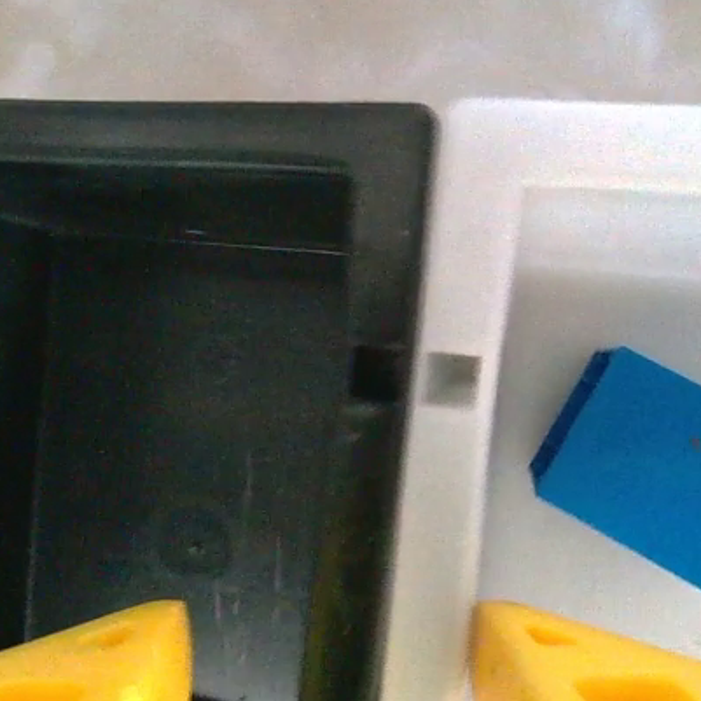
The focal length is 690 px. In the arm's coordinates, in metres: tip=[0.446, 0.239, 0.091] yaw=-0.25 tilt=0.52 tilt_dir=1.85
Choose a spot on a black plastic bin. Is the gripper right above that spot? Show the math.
Black plastic bin: pixel (90, 343)
Going straight down, the gripper lands at: (330, 636)
Offset right in the image ~ -0.088 m
Offset up in the image ~ 0.044 m
Image right, in the arm's axes = (cos(yaw), sin(yaw)) = (cos(-0.25), sin(-0.25)) = (0.969, -0.247)
Image up, in the arm's axes = (-sin(yaw), cos(yaw)) = (0.247, 0.969)
Move = offset right * image right + offset up * image up = -0.088 * (0.969, -0.247) + 0.044 * (0.247, 0.969) = (-0.074, 0.064) m
Target = tip + move = (0.446, 0.239) + (-0.074, 0.064) = (0.372, 0.303) m
Length of the move = sqrt((-0.074)**2 + 0.064**2) = 0.098 m
Lined up (within 0.02 m)? 0.098 >= 0.02, so no
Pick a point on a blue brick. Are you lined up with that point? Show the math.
Blue brick: pixel (672, 469)
Going straight down, the gripper lands at: (330, 636)
Offset right in the image ~ 0.050 m
Offset up in the image ~ 0.018 m
Image right, in the arm's axes = (cos(yaw), sin(yaw)) = (cos(-0.25), sin(-0.25)) = (0.969, -0.247)
Image up, in the arm's axes = (-sin(yaw), cos(yaw)) = (0.247, 0.969)
Move = offset right * image right + offset up * image up = 0.050 * (0.969, -0.247) + 0.018 * (0.247, 0.969) = (0.053, 0.005) m
Target = tip + move = (0.446, 0.239) + (0.053, 0.005) = (0.499, 0.244) m
Length of the move = sqrt(0.053**2 + 0.005**2) = 0.053 m
Lined up (within 0.02 m)? 0.053 >= 0.02, so no
